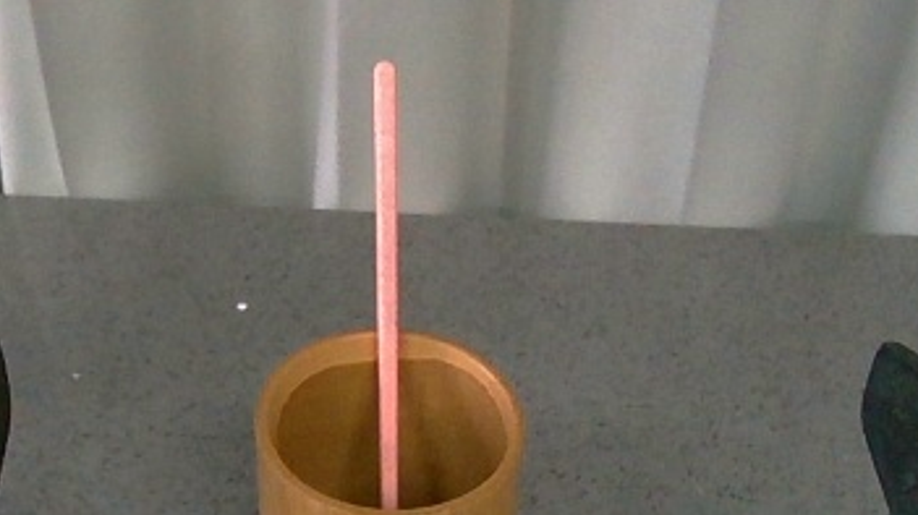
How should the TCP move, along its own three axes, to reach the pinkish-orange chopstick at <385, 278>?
Right: 0.009 meters, down: 0.142 meters, forward: 0.197 meters

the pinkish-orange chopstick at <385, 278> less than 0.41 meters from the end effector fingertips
Yes

